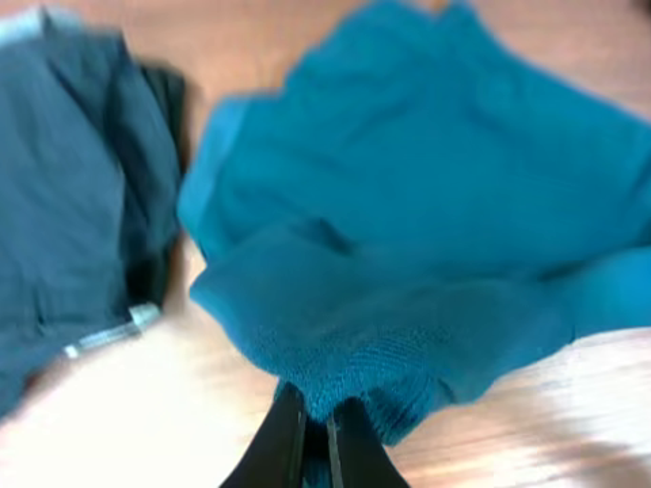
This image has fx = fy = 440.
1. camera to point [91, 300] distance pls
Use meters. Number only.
0.344
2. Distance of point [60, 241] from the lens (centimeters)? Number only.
34.4
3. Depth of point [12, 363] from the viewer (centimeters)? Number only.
34.4
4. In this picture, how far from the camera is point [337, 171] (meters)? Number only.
0.458
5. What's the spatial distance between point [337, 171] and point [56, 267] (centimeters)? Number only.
26.9
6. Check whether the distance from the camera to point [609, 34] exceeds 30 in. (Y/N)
N.
